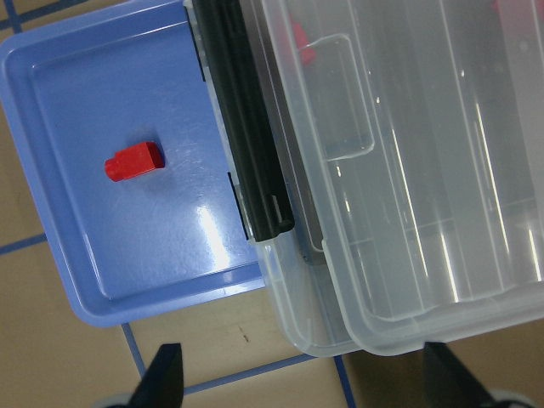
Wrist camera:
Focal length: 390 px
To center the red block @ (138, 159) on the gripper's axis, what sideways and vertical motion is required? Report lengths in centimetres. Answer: 15.9 cm to the left, 7.9 cm up.
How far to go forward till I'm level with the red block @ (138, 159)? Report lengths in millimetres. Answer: 276 mm.
